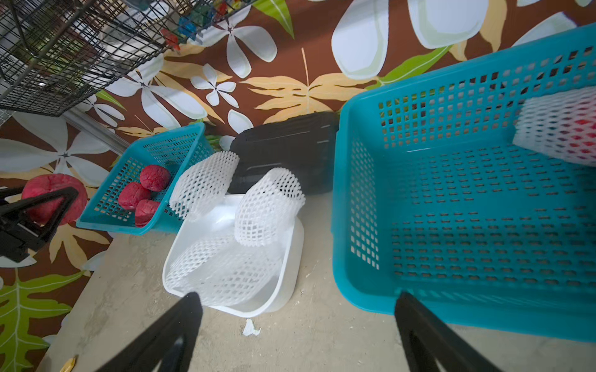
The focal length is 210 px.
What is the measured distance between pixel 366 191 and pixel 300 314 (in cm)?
18.5

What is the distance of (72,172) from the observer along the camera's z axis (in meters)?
0.59

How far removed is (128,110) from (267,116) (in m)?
0.39

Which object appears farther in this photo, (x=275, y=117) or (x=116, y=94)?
(x=116, y=94)

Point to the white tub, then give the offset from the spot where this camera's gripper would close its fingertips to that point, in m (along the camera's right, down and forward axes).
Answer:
[283,289], offset (-0.017, 0.076, 0.178)

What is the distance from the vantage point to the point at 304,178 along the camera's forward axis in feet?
1.10

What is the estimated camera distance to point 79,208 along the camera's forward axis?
347mm

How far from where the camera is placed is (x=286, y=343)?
284 millimetres

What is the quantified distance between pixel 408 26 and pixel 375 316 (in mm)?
350

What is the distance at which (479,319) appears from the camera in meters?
0.14

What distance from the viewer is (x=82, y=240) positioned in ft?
2.00

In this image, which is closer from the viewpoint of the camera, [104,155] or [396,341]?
[396,341]

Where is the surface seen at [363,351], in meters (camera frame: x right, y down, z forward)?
(0.079, 0.181, 0.245)

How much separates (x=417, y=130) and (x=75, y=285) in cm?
92.1

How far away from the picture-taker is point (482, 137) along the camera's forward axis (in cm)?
29.7

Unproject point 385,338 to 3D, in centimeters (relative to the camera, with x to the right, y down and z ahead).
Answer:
(10.2, 16.5, 24.2)

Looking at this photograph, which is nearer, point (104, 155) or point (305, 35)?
point (305, 35)

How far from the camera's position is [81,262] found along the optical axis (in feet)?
1.99
